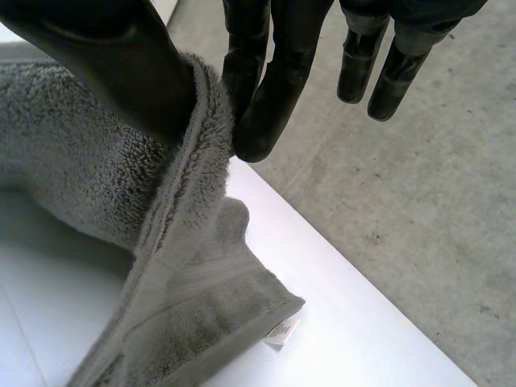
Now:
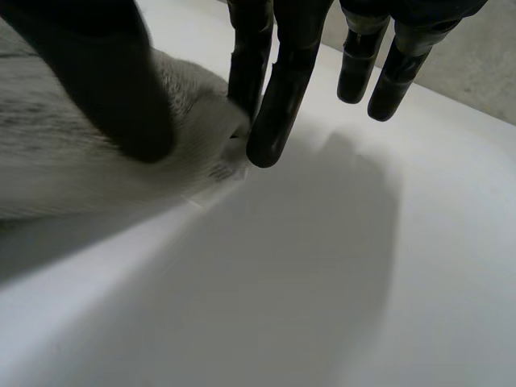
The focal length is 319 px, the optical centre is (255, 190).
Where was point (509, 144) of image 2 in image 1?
out of view
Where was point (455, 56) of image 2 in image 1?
[483, 351]
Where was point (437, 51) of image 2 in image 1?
[468, 339]
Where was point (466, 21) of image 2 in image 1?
[495, 331]
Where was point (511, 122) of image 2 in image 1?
out of view
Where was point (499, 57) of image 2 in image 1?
out of view
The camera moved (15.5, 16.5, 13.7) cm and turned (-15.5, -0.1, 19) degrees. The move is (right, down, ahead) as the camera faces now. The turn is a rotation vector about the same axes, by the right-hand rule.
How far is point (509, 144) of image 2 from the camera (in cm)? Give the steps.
Same point in image 1: out of view, so can't triangulate
Estimated depth: about 35.6 cm
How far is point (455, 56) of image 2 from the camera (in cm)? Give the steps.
Same point in image 1: (483, 351)
Lens distortion: small
Without the rotation = (483, 351) rotated by (15.5, 0.1, -19) degrees = (494, 180)
Parallax in y = 180 - 56 = 124 px
Pixels from centre = 180 - 190 = -10 px
Depth = (focal length * move down - pixels from centre * move ahead) / parallax = (319 * 16.5 - (-10) * 13.7) / 124 = (5263.5 - (-137)) / 124 = 5400.5 / 124 = 43.6 cm
